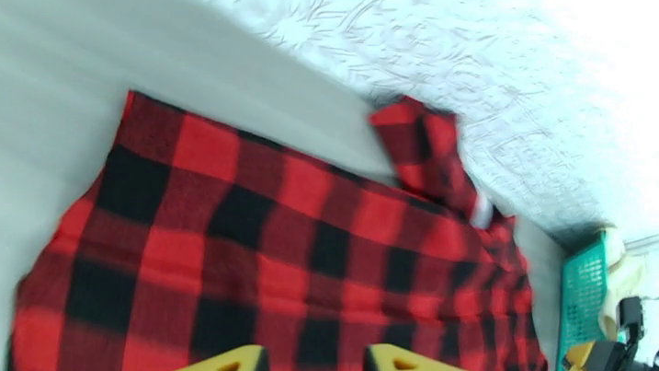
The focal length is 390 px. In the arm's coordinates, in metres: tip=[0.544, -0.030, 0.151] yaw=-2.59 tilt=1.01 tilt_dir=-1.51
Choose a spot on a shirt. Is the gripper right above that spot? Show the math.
Shirt: pixel (291, 277)
Spot straight below the gripper: (157, 336)
Offset right in the image ~ 0.095 m
Offset up in the image ~ 0.045 m
Image right, in the arm's axes = (cos(yaw), sin(yaw)) = (cos(-2.59), sin(-2.59)) = (-0.852, -0.524)
Image up, in the arm's axes = (-sin(yaw), cos(yaw)) = (0.524, -0.852)
Move = offset right * image right + offset up * image up = 0.095 * (-0.852, -0.524) + 0.045 * (0.524, -0.852) = (-0.057, -0.088) m
Goal = tip + move = (0.544, -0.030) + (-0.057, -0.088) = (0.487, -0.118) m
Distance to move = sqrt((-0.057)**2 + (-0.088)**2) = 0.105 m
Lined up (within 0.02 m)? 0.105 >= 0.02, so no
